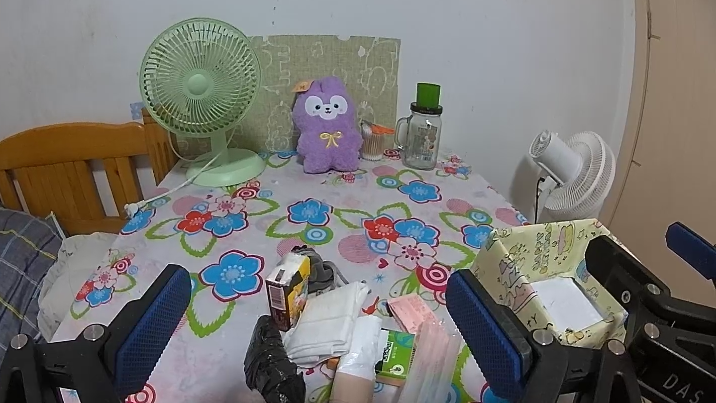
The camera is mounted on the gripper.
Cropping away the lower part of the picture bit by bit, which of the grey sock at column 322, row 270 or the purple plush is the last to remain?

The purple plush.

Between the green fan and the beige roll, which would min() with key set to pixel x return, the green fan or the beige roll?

The green fan.

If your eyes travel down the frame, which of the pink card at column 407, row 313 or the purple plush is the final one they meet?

The pink card.

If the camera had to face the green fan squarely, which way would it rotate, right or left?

Left.

